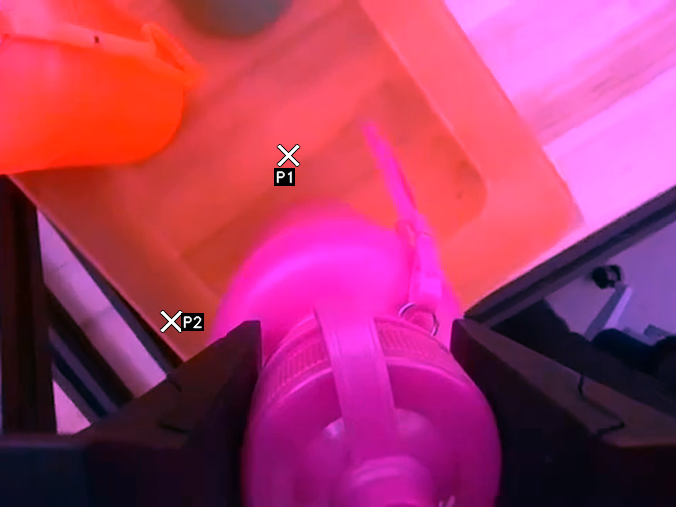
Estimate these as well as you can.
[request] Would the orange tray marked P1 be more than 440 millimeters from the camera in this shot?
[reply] no
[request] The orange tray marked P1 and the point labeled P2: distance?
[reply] 114 millimeters
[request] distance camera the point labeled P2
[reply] 252 millimeters
